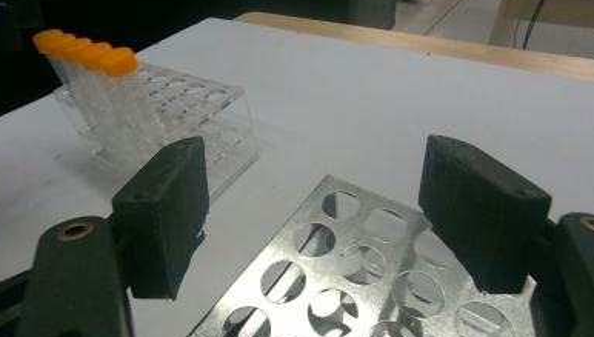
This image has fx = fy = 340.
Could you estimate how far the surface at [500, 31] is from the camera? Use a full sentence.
The camera's distance to the surface at [500, 31] comes out to 140.6 cm.

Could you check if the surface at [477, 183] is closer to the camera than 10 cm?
Yes

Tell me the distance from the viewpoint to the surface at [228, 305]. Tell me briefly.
The surface at [228, 305] sits 13.2 cm from the camera.

